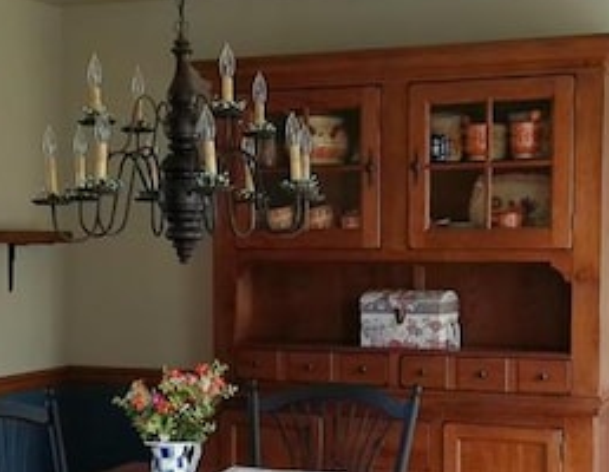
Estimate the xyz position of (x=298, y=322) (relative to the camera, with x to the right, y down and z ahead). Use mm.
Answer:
(-23, 336, 4785)

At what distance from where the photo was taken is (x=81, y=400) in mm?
5128

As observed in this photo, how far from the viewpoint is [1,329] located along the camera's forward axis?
4.79 meters

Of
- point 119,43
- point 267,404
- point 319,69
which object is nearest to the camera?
point 267,404

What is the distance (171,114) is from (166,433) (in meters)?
0.71

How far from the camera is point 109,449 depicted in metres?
5.05

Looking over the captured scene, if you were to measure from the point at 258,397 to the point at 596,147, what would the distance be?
136 centimetres

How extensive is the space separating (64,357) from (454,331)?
176 cm

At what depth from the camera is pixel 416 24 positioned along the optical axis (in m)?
4.59

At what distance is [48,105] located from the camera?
5098 mm

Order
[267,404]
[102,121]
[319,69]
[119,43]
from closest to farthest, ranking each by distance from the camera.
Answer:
[102,121]
[267,404]
[319,69]
[119,43]

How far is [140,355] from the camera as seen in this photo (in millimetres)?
5058

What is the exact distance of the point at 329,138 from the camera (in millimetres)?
4391

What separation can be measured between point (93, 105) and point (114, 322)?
244cm

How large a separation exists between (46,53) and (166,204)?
2503 mm

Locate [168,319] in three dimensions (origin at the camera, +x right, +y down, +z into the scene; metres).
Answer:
(-0.55, 0.34, 5.00)

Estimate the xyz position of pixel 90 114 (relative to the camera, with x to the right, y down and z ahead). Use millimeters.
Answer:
(-475, -268, 2772)

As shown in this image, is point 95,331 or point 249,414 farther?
point 95,331

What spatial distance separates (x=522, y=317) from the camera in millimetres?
4440

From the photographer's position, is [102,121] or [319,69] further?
[319,69]

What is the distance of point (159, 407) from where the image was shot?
2.69m

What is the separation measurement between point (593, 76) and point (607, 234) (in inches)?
20.7

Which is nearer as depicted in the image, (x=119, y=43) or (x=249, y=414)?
(x=249, y=414)
